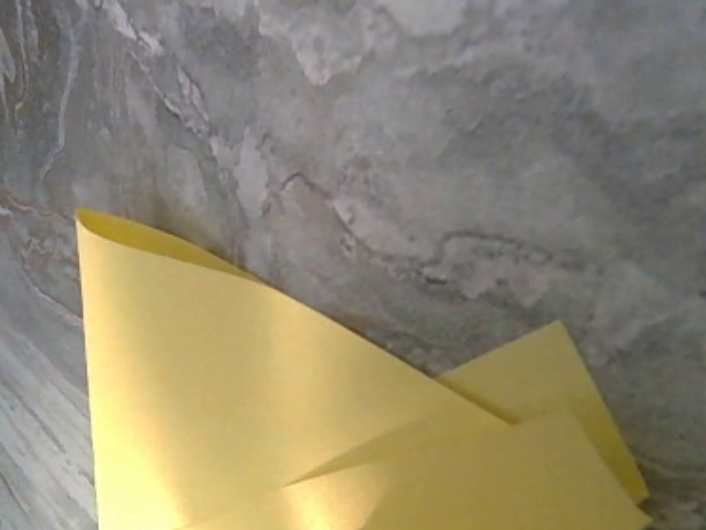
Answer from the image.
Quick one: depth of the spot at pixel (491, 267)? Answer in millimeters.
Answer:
The spot at pixel (491, 267) sits 64 mm from the camera.
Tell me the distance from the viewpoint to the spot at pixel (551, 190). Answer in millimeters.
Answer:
Looking through the camera, the spot at pixel (551, 190) is about 59 mm away.
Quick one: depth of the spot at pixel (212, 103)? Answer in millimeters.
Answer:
Measured from the camera, the spot at pixel (212, 103) is 87 mm away.
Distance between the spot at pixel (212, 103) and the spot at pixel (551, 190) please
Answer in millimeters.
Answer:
As the crow flies, the spot at pixel (212, 103) to the spot at pixel (551, 190) is 45 mm.
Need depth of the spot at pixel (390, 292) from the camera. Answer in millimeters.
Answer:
Measured from the camera, the spot at pixel (390, 292) is 73 mm away.
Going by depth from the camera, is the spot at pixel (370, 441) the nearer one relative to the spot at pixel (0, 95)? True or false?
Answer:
true
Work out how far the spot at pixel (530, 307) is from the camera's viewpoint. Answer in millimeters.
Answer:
The scene depth at the spot at pixel (530, 307) is 62 mm.
